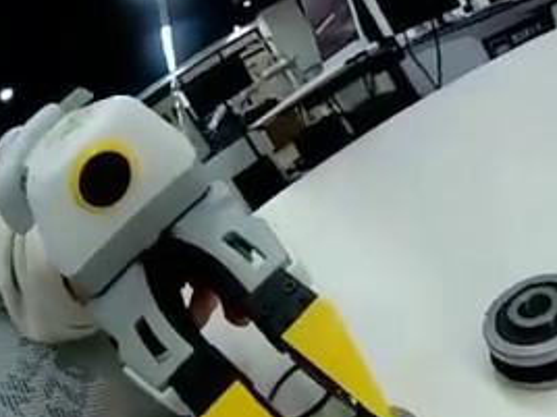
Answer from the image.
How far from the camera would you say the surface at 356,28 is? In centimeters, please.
75.7
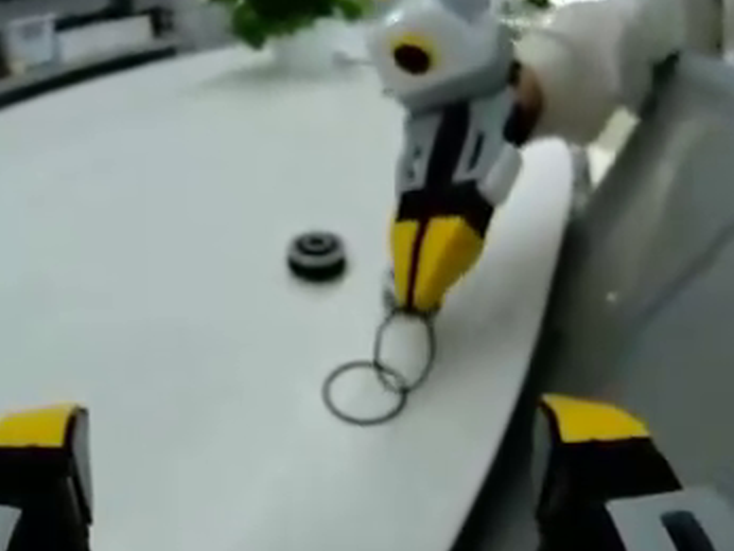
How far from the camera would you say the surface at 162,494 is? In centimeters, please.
17.8
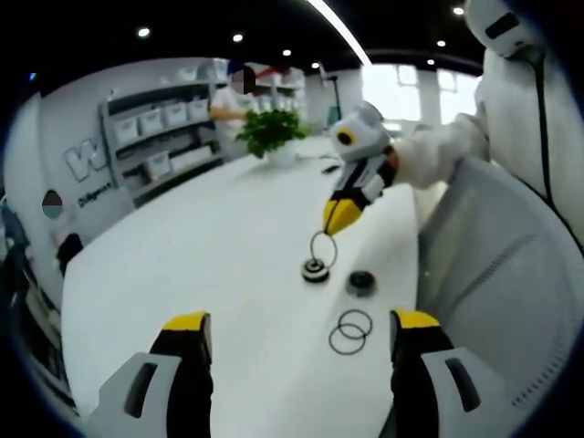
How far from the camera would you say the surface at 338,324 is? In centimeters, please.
21.8
